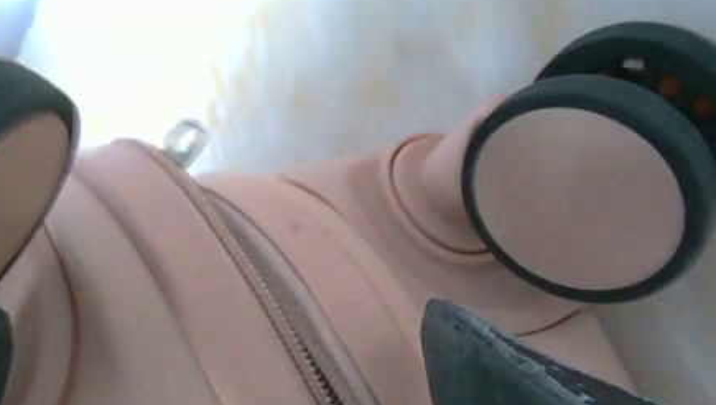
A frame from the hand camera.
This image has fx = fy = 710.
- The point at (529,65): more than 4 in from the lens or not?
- yes
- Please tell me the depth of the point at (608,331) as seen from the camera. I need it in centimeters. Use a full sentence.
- The point at (608,331) is at a depth of 23.7 cm.
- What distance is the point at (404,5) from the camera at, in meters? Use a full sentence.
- The point at (404,5) lies at roughly 0.263 m from the camera.
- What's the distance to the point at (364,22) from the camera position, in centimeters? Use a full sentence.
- The camera sees the point at (364,22) at a depth of 28.1 cm.
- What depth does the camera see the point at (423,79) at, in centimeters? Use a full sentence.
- The range from the camera to the point at (423,79) is 26.6 cm.
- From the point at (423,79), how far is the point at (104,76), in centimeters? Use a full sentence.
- The actual distance between the point at (423,79) and the point at (104,76) is close to 31.0 cm.
